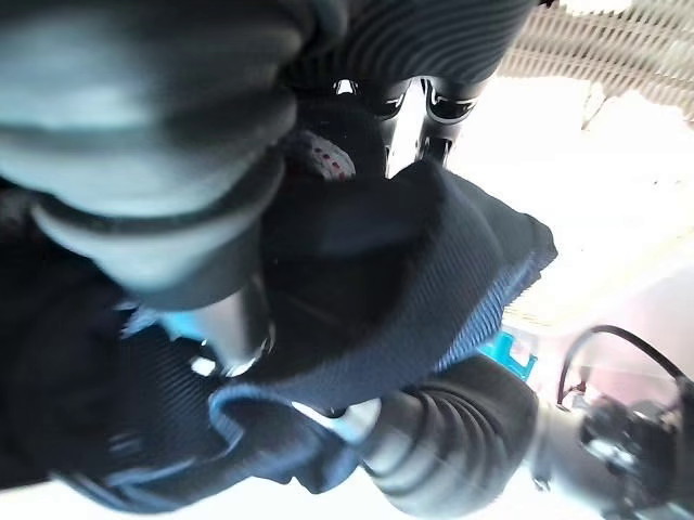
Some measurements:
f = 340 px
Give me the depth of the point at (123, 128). Approximately 4.5 cm.
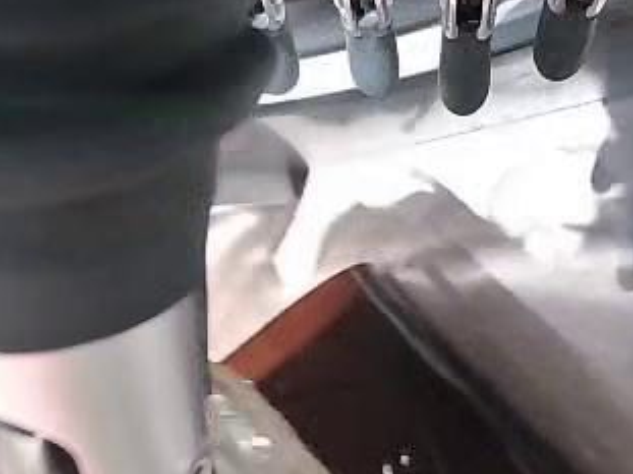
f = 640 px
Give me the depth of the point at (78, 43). Approximately 5.4 cm.
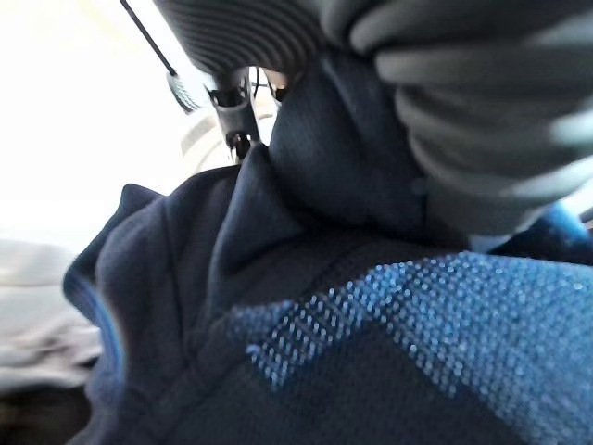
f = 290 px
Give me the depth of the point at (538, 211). Approximately 6.1 cm.
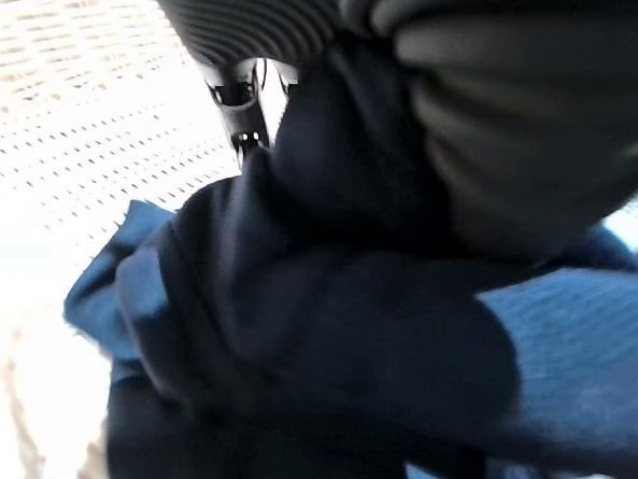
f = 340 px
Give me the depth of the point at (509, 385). Approximately 7.2 cm.
